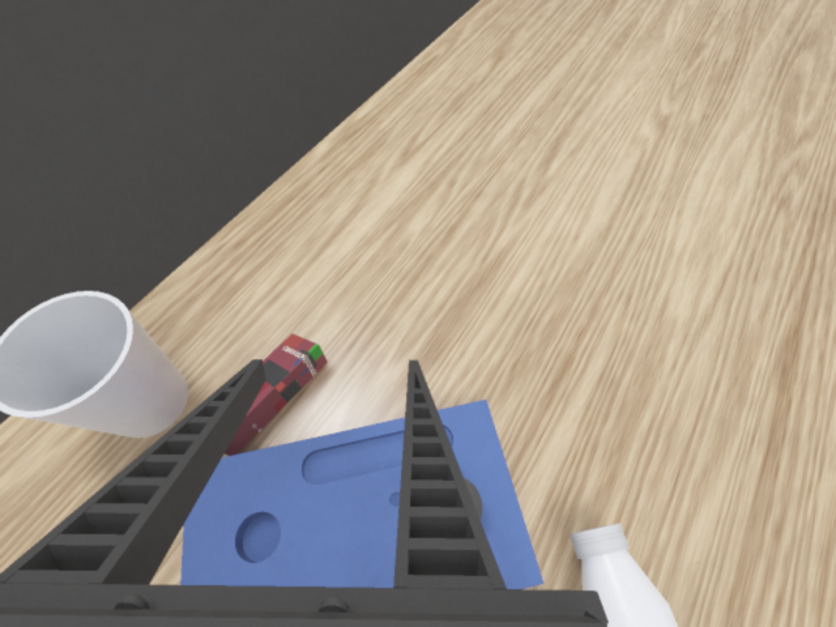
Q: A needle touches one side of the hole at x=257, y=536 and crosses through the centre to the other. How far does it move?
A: Around 2.7 cm
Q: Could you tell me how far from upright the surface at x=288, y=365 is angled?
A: Around 54 deg
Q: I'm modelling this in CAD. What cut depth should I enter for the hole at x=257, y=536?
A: Around 1.2 cm
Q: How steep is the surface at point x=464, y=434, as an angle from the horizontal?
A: Around 0 deg
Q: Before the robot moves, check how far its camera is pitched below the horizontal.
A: Around 60 deg
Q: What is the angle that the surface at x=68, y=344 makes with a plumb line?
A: Around 8 deg
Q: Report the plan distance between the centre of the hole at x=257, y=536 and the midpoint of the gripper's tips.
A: Around 8.4 cm
